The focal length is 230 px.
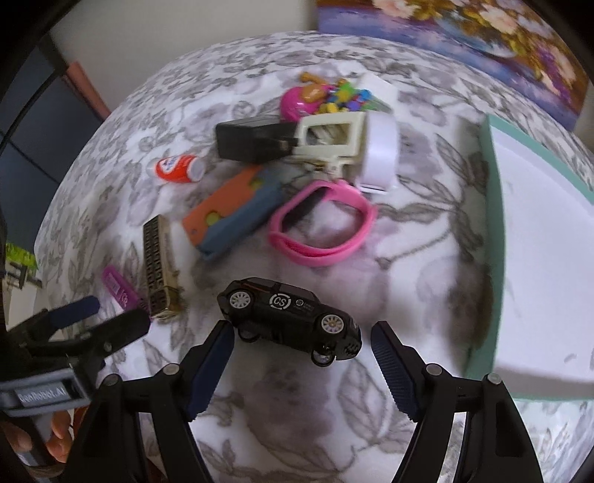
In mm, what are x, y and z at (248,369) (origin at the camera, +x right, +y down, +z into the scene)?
(-30, 63, 121)

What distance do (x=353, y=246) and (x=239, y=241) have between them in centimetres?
7.5

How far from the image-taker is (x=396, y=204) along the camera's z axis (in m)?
0.141

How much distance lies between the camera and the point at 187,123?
214 mm

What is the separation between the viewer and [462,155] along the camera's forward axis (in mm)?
147

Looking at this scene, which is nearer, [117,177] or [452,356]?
[452,356]

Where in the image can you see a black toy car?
(291, 316)

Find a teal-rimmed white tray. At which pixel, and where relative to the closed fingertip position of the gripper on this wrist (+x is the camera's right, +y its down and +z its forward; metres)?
(489, 222), offset (0.132, -0.064, -0.011)

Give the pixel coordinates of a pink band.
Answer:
(323, 222)

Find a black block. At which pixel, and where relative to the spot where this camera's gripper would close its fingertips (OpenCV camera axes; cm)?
(252, 143), offset (-3.1, -11.1, -0.2)

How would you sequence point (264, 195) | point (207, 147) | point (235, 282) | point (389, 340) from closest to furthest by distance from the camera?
point (389, 340), point (235, 282), point (264, 195), point (207, 147)

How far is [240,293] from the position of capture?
0.347 ft

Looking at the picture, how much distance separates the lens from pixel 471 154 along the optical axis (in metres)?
0.146

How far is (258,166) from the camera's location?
144 millimetres

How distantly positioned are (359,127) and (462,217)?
0.095 meters

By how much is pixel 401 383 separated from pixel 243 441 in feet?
0.337

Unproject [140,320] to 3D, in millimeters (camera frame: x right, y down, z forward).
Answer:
(-97, 35, 110)

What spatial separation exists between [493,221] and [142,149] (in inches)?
14.67

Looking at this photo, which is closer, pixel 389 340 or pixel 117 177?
pixel 389 340

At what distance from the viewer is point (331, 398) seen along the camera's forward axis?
0.109m

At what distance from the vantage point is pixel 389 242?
13.4 cm
